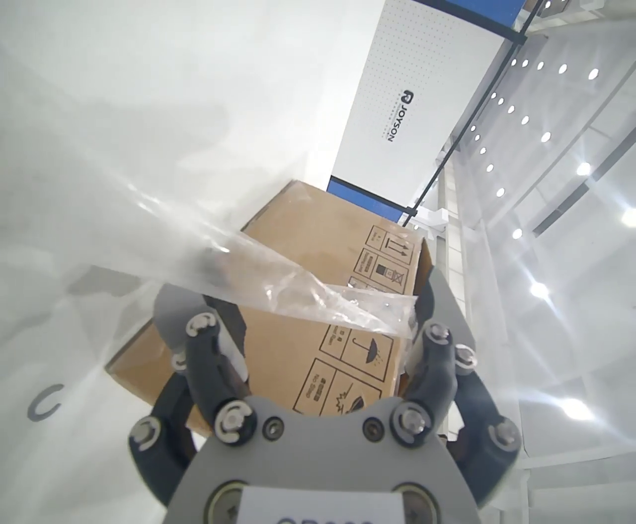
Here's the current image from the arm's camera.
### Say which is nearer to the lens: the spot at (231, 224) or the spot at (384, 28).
spot at (231, 224)

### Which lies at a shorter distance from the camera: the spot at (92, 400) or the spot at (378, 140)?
spot at (92, 400)

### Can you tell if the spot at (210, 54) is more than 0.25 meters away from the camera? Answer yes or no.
No

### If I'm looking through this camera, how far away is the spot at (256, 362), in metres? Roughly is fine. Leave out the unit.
0.14

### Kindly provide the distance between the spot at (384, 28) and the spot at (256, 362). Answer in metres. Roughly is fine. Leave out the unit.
2.32

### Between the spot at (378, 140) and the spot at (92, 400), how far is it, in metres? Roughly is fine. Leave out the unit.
2.40

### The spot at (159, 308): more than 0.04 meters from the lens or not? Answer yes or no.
Yes

